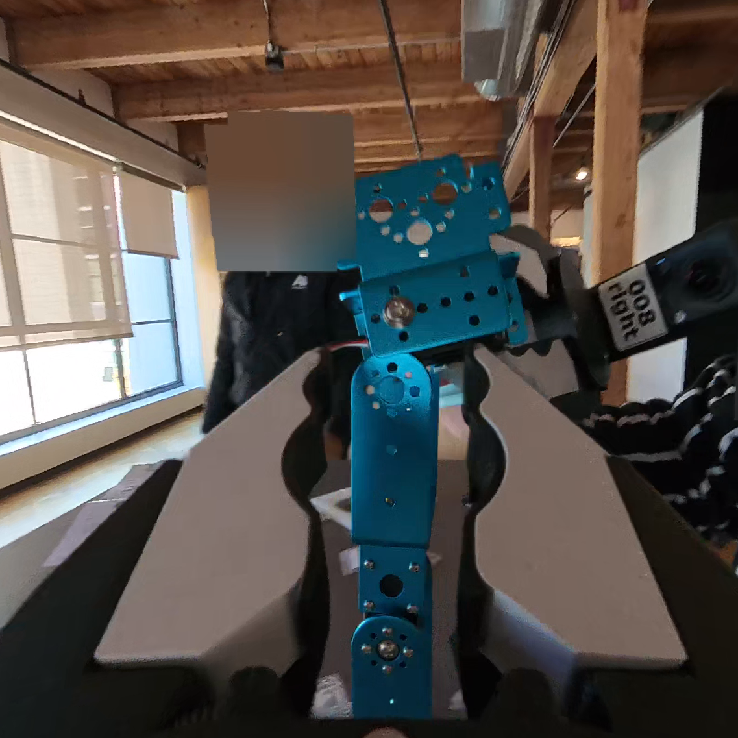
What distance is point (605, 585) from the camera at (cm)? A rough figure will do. roughly 7 cm
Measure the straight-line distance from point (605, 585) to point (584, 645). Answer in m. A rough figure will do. roughly 0.01 m
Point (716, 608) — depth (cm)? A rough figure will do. roughly 6 cm
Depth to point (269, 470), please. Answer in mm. roughly 92 mm
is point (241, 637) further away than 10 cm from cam nope
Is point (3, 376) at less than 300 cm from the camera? nope
